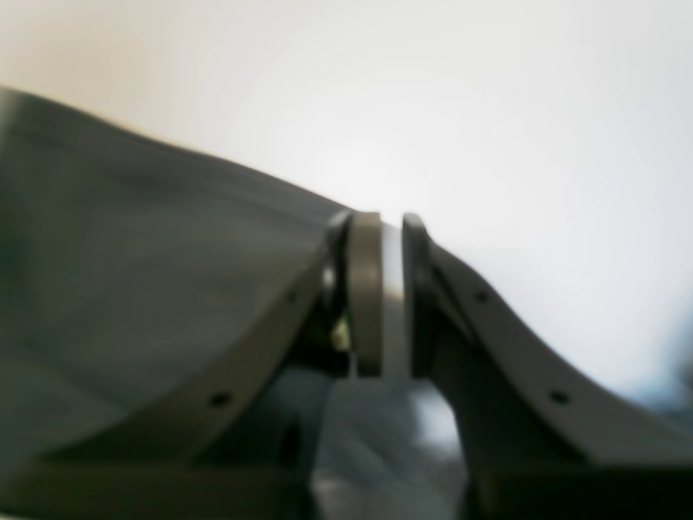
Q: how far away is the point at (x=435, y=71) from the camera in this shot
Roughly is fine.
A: Depth: 8 in.
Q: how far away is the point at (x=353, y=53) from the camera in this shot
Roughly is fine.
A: Depth: 7 in.
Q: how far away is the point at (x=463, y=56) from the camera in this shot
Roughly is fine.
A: Depth: 8 in.
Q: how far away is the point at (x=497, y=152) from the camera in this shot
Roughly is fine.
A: Depth: 10 in.
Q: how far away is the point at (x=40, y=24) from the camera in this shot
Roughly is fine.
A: Depth: 5 in.
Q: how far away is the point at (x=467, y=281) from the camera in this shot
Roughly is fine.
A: Depth: 3 in.
